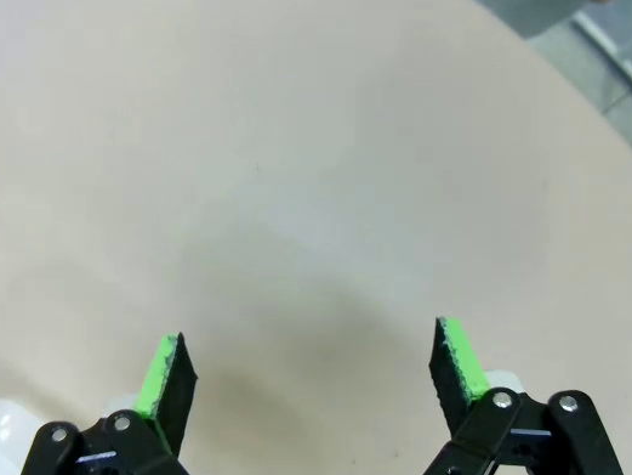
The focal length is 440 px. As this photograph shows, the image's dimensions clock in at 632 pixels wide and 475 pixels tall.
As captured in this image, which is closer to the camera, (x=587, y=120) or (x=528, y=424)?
(x=528, y=424)

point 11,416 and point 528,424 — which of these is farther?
point 11,416

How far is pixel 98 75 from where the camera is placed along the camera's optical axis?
23.8 centimetres

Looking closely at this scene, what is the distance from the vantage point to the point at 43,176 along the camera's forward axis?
22.7 cm

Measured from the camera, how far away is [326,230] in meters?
0.252

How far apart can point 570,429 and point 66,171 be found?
26.6 centimetres

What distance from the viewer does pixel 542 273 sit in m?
0.275

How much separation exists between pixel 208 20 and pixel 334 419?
25.8cm

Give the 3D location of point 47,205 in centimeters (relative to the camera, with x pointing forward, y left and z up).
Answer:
(22.6, 15.8, 1.8)

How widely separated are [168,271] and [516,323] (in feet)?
0.724

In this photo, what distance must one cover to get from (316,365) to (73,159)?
18.7cm

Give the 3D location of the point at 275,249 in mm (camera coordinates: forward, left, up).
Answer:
(246, 22, -7)

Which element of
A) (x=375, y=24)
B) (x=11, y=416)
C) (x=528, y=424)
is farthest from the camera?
(x=375, y=24)

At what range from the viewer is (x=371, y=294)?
0.253m

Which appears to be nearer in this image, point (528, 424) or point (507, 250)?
point (528, 424)

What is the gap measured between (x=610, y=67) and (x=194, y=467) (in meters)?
1.970

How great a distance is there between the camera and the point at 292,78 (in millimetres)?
259

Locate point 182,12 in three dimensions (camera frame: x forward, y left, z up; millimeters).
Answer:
(251, 86, 146)

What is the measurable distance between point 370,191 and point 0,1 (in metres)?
0.302

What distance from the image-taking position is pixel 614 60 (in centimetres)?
144.7

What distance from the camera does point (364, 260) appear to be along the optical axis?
254 mm

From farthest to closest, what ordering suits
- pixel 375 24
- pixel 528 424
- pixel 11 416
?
pixel 375 24 > pixel 11 416 > pixel 528 424

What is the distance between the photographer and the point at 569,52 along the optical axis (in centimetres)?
141.0
